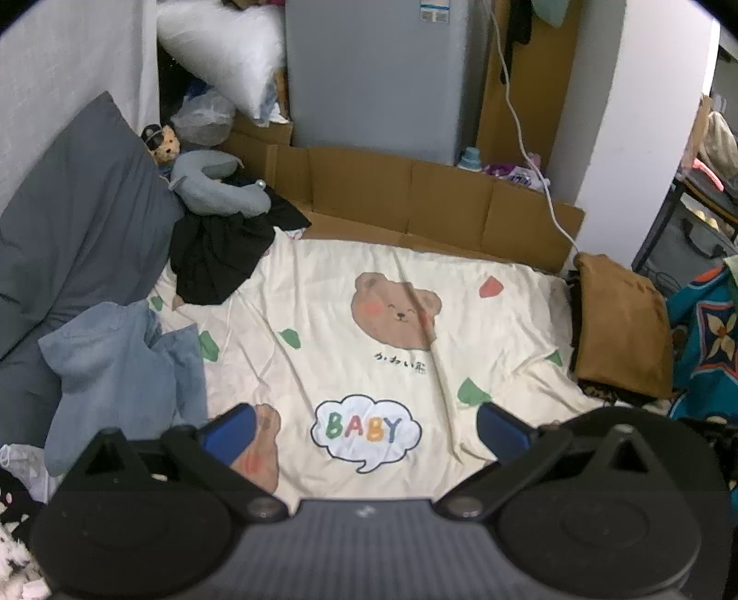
dist the grey neck pillow @ (217, 189) to the point at (285, 412) = 0.540 m
camera proximity the point at (319, 565) vs the grey neck pillow @ (217, 189) = the point at (319, 565)
the point at (285, 412) camera range = 0.565 m
the small toy bear @ (164, 143) depth estimate = 0.686 m
depth reading for the cream bed sheet @ (485, 319) = 0.707 m
lens-to-point at (116, 146) distance = 0.523 m
